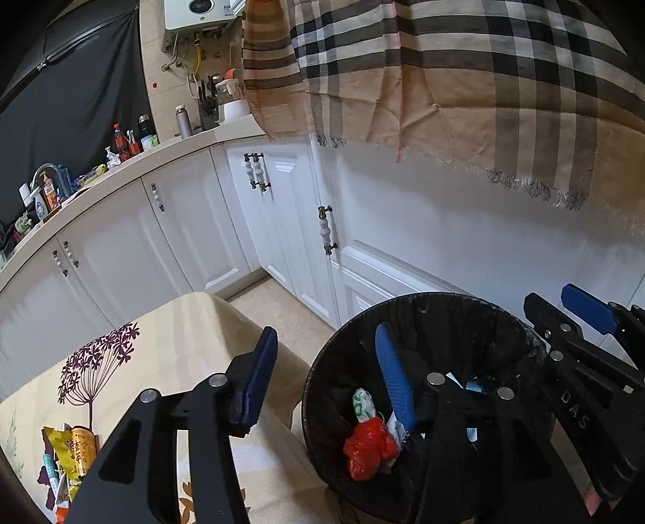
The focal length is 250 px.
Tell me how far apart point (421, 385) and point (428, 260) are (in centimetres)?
33.7

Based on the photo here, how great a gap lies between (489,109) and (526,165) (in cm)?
6.1

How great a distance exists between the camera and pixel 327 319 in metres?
0.855

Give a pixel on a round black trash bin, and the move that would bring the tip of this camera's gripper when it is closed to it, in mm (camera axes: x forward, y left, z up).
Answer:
(439, 310), offset (173, -152, -19)

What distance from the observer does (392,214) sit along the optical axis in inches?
15.45

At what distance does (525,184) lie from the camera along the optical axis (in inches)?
6.42

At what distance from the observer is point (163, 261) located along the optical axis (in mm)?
879

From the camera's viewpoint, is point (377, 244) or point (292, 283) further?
point (292, 283)

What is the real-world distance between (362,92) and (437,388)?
11.89 inches

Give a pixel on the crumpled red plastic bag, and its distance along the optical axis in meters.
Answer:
(369, 446), 0.231 meters

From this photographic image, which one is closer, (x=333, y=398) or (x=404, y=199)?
(x=333, y=398)

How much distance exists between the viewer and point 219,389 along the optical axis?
0.071 metres

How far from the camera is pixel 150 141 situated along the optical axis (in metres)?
1.017

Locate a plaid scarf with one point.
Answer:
(464, 80)

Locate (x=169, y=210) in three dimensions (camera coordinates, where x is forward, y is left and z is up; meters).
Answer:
(0.816, 0.617, 0.239)

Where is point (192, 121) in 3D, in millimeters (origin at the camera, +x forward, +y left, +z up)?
(1075, 768, 859)

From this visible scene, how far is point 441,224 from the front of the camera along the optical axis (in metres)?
0.327

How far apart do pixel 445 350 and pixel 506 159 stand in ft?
0.846

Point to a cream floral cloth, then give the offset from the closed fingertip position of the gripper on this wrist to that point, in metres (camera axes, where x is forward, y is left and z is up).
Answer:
(133, 355), offset (0.056, 0.199, -0.052)

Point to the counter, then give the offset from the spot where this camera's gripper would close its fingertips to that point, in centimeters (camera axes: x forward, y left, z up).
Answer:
[138, 162], offset (50.2, 67.6, 42.5)

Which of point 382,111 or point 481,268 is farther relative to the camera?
point 481,268

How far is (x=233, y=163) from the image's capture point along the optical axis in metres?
0.845
